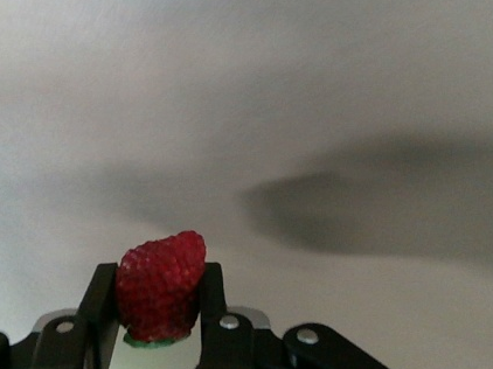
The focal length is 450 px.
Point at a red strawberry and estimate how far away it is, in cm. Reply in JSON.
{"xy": [158, 274], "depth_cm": 13.6}
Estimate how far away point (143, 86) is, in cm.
18.6
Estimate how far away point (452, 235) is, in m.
0.147
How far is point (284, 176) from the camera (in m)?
0.170
